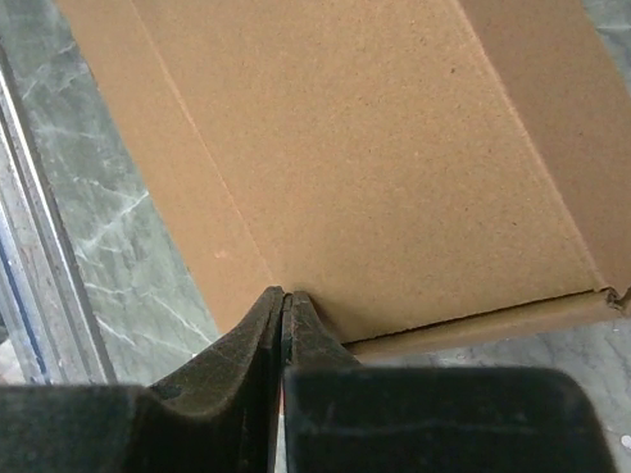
1. Give the depth of the point at (534, 245) relative to the camera. In centimetres, please.
10.1 cm.
2. the point at (169, 278) or the point at (362, 296) nearer to camera
The point at (362, 296).
3. Checking: how far is the point at (49, 107) from my camera right now? In centimetres, please.
26.5 cm.
4. So how far away from us is the point at (336, 267) in this picture? In centimetres, please.
14.0 cm.
